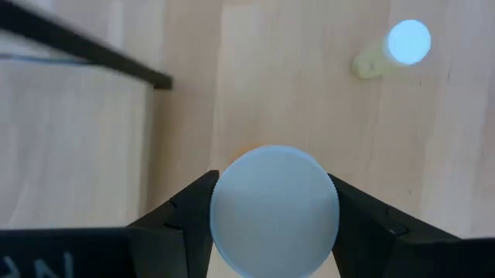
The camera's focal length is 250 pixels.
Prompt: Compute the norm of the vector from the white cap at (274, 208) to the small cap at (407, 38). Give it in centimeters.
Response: It comes to 14.0 centimeters.

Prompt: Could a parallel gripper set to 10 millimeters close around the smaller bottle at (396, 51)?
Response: No.

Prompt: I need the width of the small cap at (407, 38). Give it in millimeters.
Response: 26 millimeters wide.

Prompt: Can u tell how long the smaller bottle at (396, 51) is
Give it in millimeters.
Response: Roughly 61 millimeters at its longest.

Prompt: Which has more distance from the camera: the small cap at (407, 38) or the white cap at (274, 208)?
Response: It would be the small cap.

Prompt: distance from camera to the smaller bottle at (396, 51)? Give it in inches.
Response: I'd say 5.9 inches.

